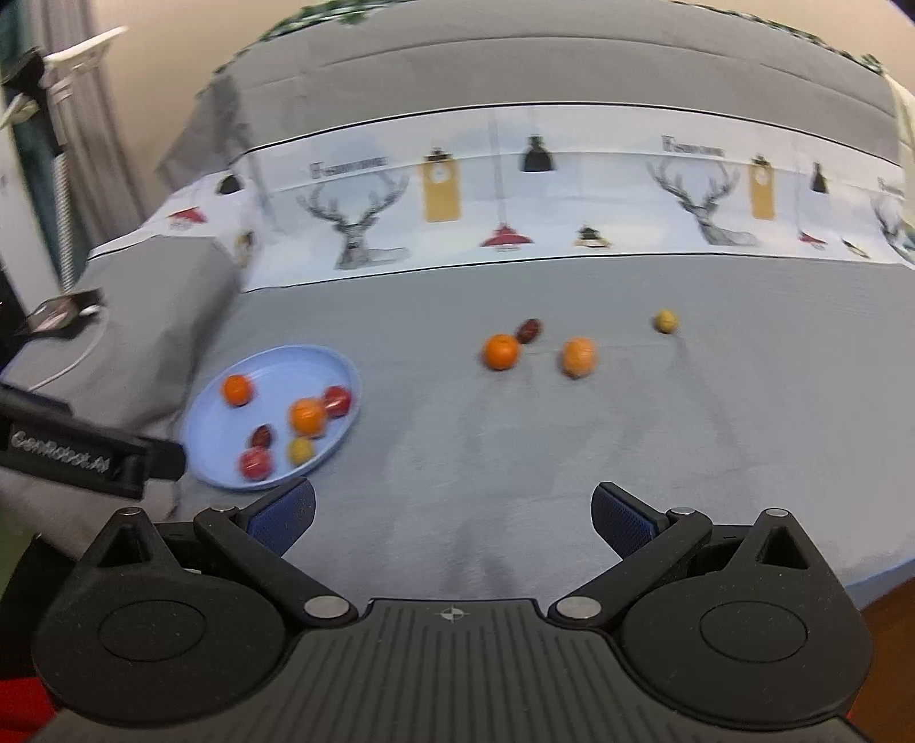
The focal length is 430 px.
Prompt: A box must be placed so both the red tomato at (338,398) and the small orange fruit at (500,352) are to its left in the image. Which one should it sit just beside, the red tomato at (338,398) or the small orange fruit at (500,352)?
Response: the small orange fruit

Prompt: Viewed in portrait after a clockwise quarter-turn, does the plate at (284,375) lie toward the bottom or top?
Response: top

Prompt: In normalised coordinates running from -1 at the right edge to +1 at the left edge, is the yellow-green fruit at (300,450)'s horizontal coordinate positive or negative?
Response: positive

